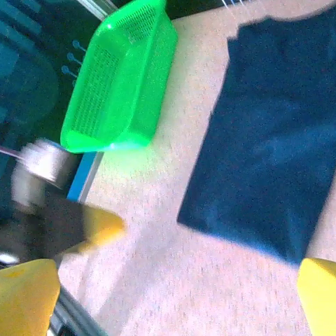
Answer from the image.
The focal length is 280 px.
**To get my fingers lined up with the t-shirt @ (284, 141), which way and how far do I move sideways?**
About 15.6 centimeters right, I think.

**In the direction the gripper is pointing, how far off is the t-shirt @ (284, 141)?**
Looks like 30.1 centimeters.

